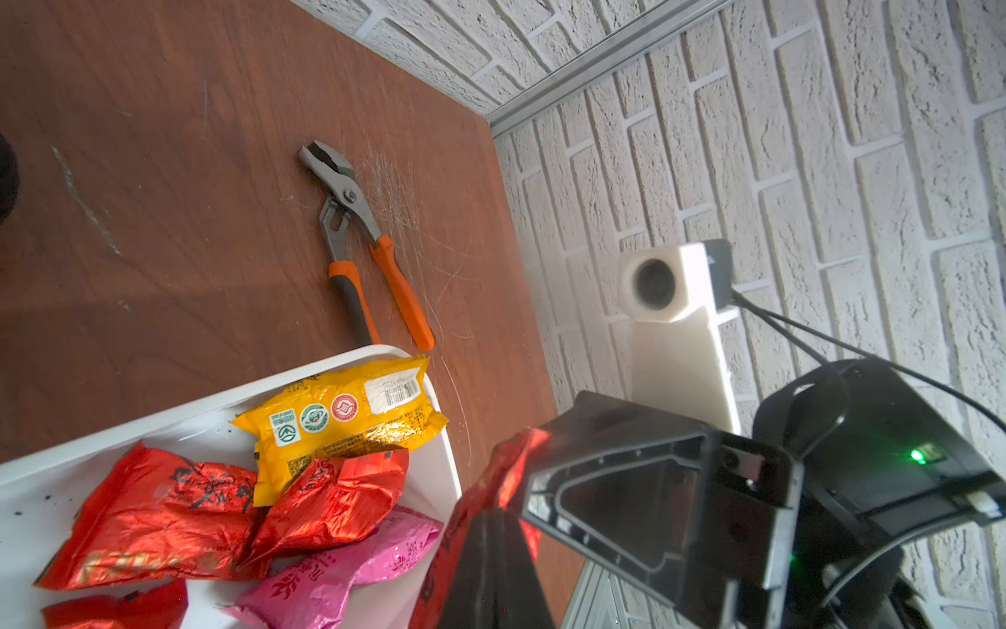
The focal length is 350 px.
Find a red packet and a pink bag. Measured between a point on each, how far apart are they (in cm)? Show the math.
Red packet: at (343, 494), depth ≈ 19.7 cm
Pink bag: at (298, 599), depth ≈ 18.1 cm
Gap in the image plane ≈ 4.6 cm
Depth gap = 19.7 - 18.1 = 1.6 cm
Straight-line distance = √(gap in the image plane² + depth gap²) = √(4.6² + 1.6²) = 4.9 cm
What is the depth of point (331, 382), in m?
0.211
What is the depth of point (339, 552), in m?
0.202
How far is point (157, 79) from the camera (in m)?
0.219
